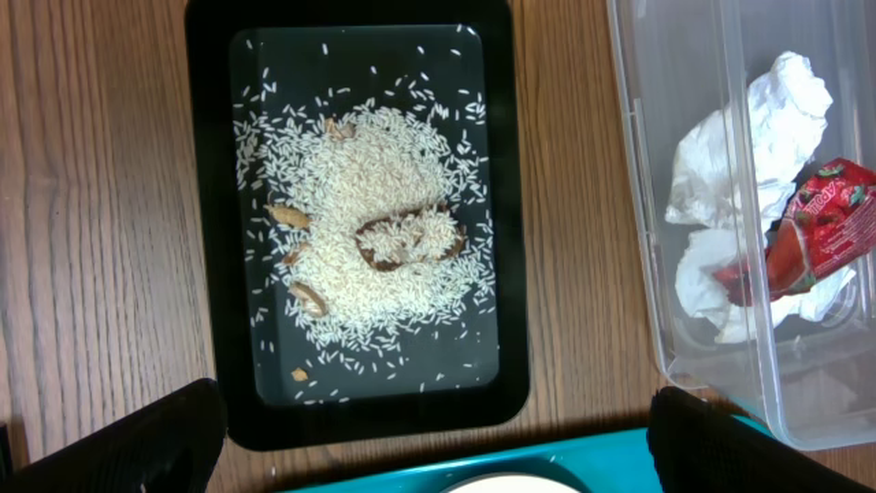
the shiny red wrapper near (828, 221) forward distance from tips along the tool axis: 214mm
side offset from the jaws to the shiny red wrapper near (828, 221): 271mm to the right
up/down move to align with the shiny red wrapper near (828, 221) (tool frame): 45mm down
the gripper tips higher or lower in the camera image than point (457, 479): higher
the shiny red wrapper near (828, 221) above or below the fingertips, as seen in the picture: above
